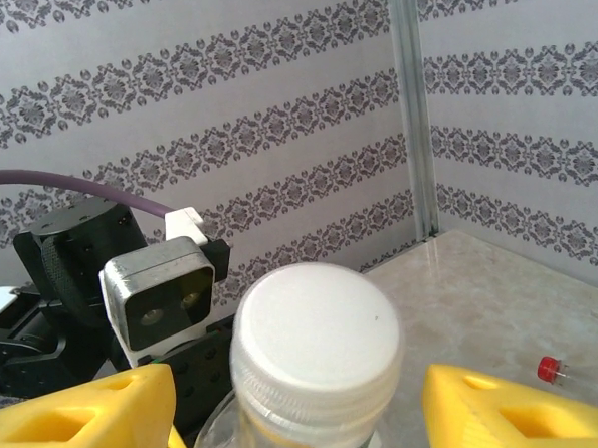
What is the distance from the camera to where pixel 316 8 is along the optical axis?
27.39 inches

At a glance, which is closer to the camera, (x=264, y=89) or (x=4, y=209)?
(x=4, y=209)

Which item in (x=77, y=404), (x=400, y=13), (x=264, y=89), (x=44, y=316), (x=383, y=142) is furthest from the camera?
(x=383, y=142)

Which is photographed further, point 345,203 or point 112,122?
point 345,203

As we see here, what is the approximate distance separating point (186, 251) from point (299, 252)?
2.161 ft

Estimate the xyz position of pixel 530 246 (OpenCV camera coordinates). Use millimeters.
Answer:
(430, 42, 731)

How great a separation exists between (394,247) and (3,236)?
76.9cm

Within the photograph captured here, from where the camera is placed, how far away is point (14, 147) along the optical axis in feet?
1.854

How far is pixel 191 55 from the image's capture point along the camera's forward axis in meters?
0.632

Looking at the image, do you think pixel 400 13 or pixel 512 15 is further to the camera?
pixel 400 13

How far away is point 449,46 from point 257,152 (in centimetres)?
39.5

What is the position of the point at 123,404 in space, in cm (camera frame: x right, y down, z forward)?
(-3.2, 3.2, 6.9)

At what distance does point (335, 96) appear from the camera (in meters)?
0.763

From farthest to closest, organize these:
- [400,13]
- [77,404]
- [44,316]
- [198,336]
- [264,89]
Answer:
1. [400,13]
2. [264,89]
3. [44,316]
4. [198,336]
5. [77,404]

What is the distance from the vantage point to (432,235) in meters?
0.952

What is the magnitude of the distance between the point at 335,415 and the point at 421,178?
86.9 centimetres

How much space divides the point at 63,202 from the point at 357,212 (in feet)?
1.833

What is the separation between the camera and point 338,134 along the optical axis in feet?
2.590

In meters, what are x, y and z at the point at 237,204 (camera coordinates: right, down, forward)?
(-0.115, -0.036, 0.741)

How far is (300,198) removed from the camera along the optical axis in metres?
0.796

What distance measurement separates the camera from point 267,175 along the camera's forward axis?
751mm

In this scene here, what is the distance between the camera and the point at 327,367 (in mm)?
83

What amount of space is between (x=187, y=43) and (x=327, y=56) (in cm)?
25.2
